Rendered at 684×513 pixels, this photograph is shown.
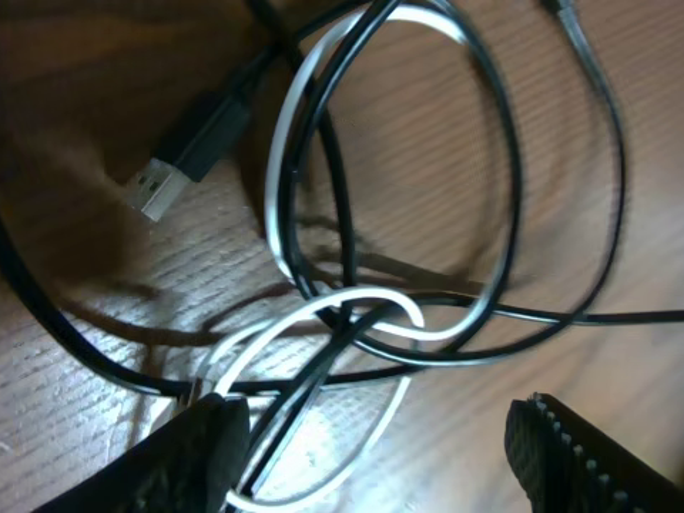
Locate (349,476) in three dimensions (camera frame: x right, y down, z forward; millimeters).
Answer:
(3, 81, 170)

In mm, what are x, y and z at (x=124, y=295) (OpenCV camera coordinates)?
(-54, 10, 121)

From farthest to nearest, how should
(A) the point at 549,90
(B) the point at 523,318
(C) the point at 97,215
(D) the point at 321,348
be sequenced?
(B) the point at 523,318, (A) the point at 549,90, (D) the point at 321,348, (C) the point at 97,215

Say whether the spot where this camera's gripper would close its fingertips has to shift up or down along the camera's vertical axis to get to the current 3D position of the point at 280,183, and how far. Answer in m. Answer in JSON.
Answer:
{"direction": "up", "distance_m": 0.052}

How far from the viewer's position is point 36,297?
105 millimetres

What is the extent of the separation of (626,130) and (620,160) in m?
0.01

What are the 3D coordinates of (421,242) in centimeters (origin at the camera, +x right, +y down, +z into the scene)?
(2.7, -0.5, 15.6)

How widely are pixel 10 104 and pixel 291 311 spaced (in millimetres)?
77

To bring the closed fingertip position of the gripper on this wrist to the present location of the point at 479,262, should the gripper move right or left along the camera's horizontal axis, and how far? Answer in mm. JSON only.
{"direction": "right", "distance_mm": 45}

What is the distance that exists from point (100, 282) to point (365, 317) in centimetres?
7.0

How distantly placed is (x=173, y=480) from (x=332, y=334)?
70mm

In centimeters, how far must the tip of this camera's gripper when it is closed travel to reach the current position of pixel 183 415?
3.7

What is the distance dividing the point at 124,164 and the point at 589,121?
6.53 inches

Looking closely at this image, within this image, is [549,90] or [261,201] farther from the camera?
[549,90]

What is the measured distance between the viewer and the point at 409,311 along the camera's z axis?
0.463 feet

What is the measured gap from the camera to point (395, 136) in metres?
0.14

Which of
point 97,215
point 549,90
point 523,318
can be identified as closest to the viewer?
point 97,215

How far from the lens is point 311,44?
0.12 metres

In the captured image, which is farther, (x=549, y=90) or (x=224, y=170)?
(x=549, y=90)

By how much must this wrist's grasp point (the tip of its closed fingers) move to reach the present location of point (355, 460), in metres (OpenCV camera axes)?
(-0.002, 0.039, 0.069)

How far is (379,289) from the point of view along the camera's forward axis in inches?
5.29

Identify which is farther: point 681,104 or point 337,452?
point 681,104

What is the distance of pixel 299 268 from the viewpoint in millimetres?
127

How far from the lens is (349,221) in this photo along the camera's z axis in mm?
135

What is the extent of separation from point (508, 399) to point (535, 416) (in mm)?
122

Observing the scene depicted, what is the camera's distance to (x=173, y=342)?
129 millimetres

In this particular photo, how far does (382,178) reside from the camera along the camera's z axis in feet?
0.47
